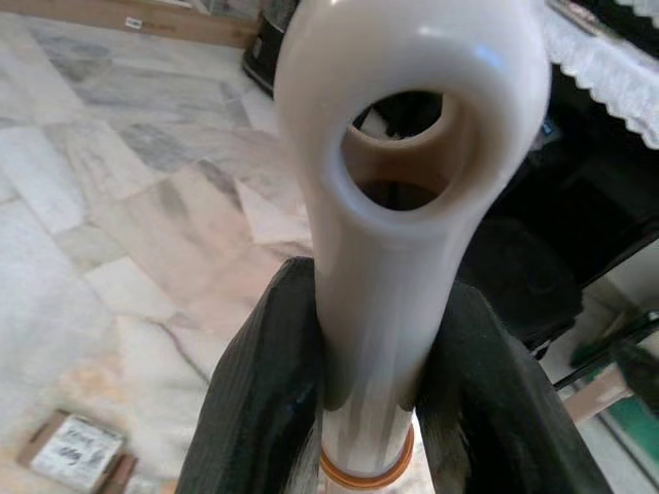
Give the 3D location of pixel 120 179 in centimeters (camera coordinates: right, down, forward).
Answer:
(-55.2, -17.4, 108.3)

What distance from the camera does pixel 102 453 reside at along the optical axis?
0.672 metres

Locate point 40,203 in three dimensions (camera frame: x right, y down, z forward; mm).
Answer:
(-663, -98, 945)

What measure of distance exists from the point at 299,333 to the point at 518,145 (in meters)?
0.045

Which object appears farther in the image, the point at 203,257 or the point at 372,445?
the point at 203,257

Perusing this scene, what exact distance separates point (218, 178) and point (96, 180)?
1.068 ft

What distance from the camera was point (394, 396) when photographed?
0.076m

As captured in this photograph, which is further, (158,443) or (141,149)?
(141,149)

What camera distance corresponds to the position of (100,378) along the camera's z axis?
78.5 cm

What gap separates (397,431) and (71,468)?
756 mm

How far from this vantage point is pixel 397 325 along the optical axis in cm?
6.3

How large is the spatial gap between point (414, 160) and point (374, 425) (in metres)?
0.052

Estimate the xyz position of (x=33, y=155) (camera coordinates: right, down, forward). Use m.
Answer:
(-0.730, -0.221, 1.015)

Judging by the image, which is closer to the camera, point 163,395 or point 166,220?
point 163,395

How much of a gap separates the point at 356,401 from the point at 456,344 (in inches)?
0.84

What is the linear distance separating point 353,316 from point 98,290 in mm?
960

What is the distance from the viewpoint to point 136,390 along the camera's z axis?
2.614ft

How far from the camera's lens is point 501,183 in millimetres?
63

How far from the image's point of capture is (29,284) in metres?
0.835

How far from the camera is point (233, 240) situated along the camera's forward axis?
111.8 cm

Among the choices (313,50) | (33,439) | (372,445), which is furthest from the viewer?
(33,439)

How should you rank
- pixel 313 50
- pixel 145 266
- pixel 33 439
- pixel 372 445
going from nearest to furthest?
pixel 313 50 → pixel 372 445 → pixel 33 439 → pixel 145 266

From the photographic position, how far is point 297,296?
7.1 centimetres
